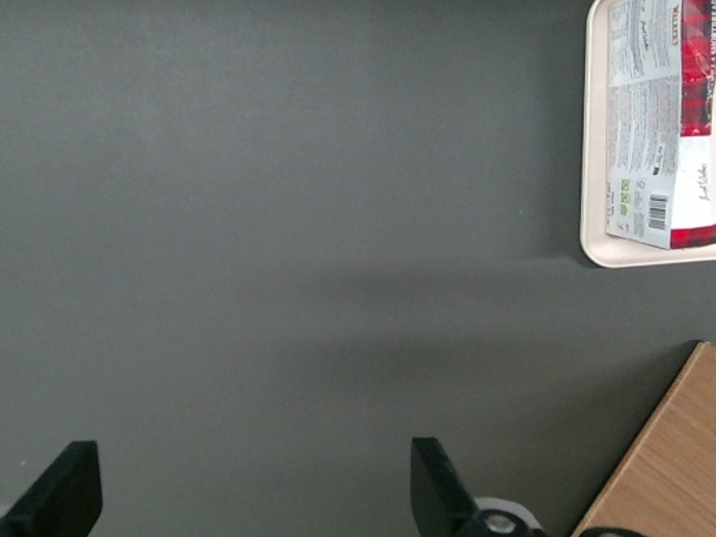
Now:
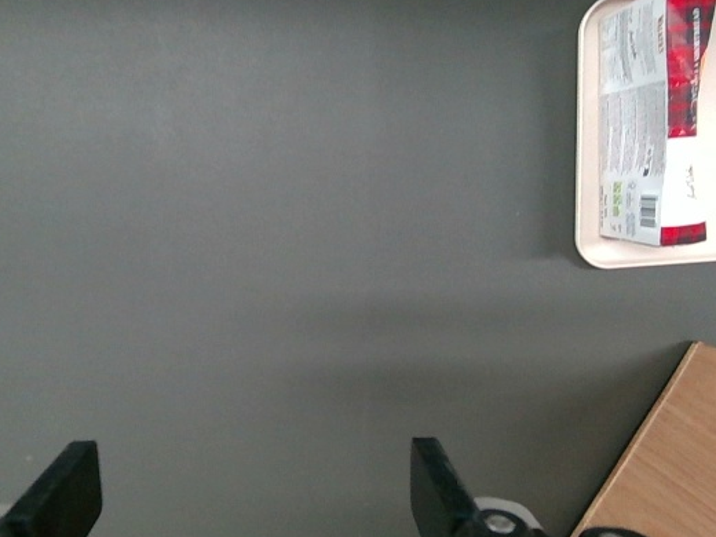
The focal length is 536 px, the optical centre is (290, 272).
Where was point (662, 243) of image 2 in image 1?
[672, 245]
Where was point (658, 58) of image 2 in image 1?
[672, 51]
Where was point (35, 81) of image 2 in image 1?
[16, 78]
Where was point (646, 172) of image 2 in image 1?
[656, 171]
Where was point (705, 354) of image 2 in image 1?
[712, 355]
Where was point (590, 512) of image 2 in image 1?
[591, 512]
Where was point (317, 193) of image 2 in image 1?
[313, 192]
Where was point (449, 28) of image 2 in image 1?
[450, 17]
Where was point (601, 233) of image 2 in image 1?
[607, 231]
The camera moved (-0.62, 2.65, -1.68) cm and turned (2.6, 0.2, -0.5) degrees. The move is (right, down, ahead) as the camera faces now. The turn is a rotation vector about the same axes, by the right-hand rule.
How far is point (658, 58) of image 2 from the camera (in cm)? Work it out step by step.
Match in image 1: (672, 51)
Lens distortion: small
Corrected for the turn = (672, 51) rotated by (-2.6, -0.2, 0.5) degrees = (664, 83)
Disparity in y = 83 - 58 = 25 px
Pixels from centre = 83 - 272 = -189 px
Depth = (focal length × move down - pixels from centre × move ahead) / disparity = (536 × 2.65 - (-189) × (-1.68)) / 25 = (1420.4 - 317.52) / 25 = 1102.88 / 25 = 44.1 cm
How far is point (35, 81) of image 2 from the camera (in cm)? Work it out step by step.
Match in image 1: (16, 78)
Lens distortion: small
Corrected for the turn = (16, 78) rotated by (-2.6, -0.2, 0.5) degrees = (19, 102)
Disparity in y = 102 - 81 = 21 px
Pixels from centre = 102 - 272 = -170 px
Depth = (focal length × move down - pixels from centre × move ahead) / disparity = (536 × 2.65 - (-170) × (-1.68)) / 21 = (1420.4 - 285.6) / 21 = 1134.8 / 21 = 54.0 cm
